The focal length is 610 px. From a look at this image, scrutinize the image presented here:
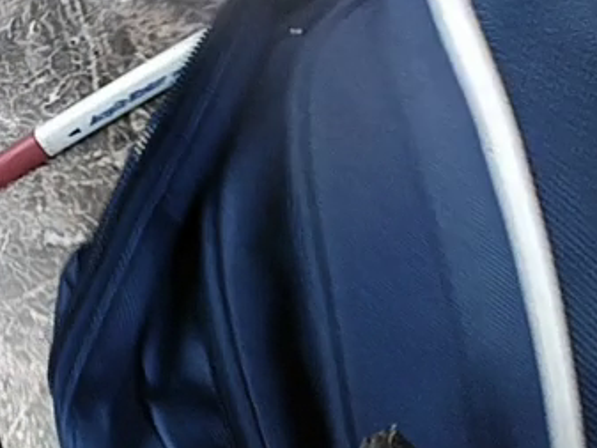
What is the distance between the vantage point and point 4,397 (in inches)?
8.28

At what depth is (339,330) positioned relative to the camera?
140 millimetres

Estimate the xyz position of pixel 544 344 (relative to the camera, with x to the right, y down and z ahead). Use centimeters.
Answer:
(6.3, 3.1, 14.4)

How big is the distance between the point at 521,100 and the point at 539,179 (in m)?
0.021

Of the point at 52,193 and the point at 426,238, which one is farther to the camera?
the point at 52,193

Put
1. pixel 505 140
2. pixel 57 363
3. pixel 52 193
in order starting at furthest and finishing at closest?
pixel 52 193
pixel 505 140
pixel 57 363

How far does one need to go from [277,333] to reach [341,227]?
31mm

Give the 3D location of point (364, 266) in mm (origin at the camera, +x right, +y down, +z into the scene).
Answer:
(16, 10, 144)

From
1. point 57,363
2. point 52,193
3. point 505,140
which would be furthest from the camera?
point 52,193

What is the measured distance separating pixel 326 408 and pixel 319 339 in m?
0.017

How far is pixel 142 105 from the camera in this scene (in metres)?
0.221

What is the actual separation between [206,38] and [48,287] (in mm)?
121

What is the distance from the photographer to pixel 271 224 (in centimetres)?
15.4

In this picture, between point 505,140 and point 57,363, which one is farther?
point 505,140

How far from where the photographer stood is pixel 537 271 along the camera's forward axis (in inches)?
5.77

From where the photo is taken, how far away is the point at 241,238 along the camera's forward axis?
0.153 meters

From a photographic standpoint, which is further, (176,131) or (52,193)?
(52,193)

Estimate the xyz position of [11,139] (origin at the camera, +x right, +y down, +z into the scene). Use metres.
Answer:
(-0.111, -0.032, 0.216)

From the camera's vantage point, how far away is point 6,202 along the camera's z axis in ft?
0.703

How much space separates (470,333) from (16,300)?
0.164 metres

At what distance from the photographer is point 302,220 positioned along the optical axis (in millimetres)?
146

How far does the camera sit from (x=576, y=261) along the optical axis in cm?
14.7

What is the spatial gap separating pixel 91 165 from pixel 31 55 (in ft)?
0.173
